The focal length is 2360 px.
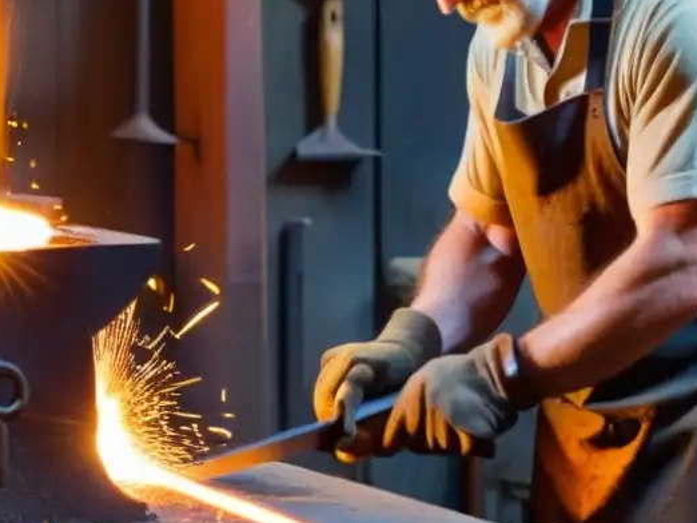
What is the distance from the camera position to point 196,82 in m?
4.75

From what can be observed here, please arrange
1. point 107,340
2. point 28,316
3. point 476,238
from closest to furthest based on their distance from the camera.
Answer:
1. point 28,316
2. point 476,238
3. point 107,340

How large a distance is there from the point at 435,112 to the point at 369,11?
0.26 metres

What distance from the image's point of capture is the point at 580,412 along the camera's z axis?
3.15 meters

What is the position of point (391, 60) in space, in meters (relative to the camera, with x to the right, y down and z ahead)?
(0.09, -0.43, 5.04)

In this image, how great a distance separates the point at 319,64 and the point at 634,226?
6.19ft

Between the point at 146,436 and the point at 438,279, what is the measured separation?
0.79m

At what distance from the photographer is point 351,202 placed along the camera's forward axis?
16.5 feet

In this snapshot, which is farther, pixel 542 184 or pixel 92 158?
pixel 92 158

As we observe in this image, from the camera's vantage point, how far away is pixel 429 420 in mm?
2931

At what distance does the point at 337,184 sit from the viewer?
16.4 ft

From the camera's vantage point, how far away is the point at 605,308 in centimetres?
292

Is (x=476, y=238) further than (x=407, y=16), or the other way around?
(x=407, y=16)

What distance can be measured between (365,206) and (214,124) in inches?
19.0

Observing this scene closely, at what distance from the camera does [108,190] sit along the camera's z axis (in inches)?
188

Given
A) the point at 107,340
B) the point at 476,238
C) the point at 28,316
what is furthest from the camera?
the point at 107,340

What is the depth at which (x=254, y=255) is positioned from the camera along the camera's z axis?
4721 mm

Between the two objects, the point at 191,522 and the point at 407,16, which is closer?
the point at 191,522

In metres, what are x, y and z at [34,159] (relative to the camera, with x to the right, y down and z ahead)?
(-0.62, -0.20, 4.70)

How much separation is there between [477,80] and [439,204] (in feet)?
5.87

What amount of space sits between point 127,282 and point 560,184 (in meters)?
0.62

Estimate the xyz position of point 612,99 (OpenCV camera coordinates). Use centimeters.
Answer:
(34, -21, 304)

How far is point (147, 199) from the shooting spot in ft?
15.8
